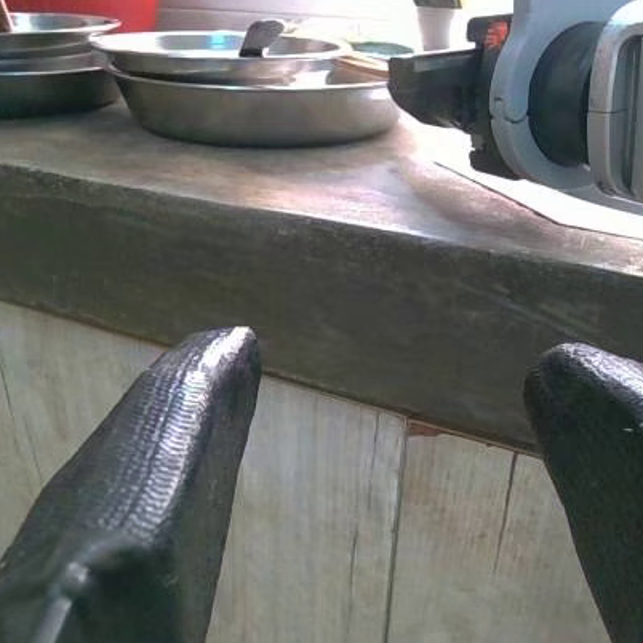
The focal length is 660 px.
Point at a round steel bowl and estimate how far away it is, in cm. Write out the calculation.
Location: (189, 56)
Edges: (109, 57), (335, 57)
Span in pixels = 335 - 109 = 226 px
True span ≈ 11.5 cm
Distance from the camera = focal length × true span / span in pixels = 660 × 11.5 / 226 = 33.6 cm
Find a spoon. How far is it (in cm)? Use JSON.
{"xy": [263, 32], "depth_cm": 35.1}
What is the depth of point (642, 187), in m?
0.188
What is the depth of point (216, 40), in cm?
43.3
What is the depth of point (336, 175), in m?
0.304
